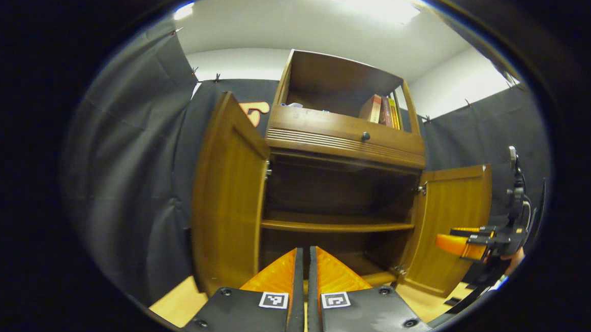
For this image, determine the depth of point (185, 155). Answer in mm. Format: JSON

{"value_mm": 832}

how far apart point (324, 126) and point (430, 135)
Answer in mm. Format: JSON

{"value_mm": 1255}

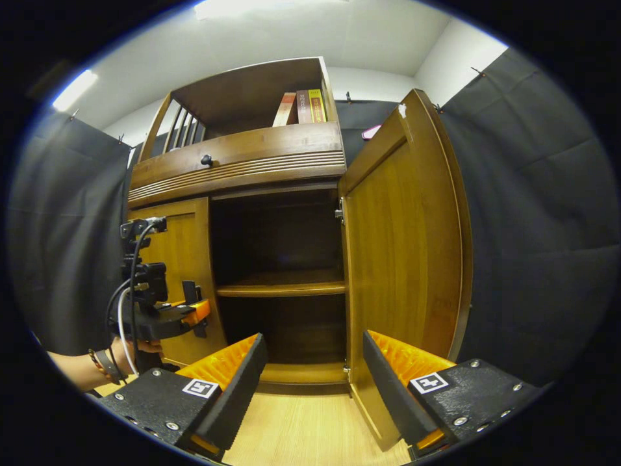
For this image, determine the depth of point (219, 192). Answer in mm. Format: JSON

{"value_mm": 422}

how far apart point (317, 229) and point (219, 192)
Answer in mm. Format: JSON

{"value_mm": 443}

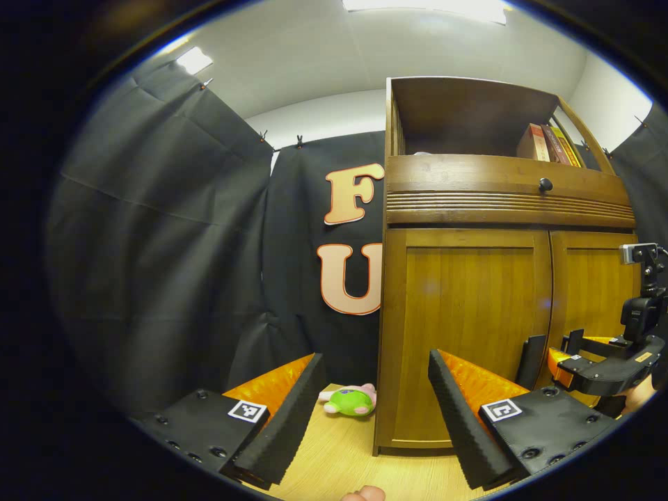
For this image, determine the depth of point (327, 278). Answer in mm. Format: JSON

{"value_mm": 911}

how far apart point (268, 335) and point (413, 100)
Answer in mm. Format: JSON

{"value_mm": 1149}

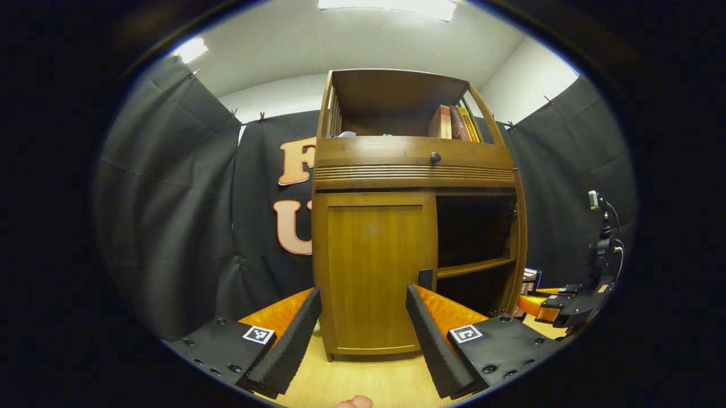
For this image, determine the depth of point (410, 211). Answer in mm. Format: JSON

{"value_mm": 389}

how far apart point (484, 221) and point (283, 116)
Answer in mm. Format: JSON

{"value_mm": 1332}

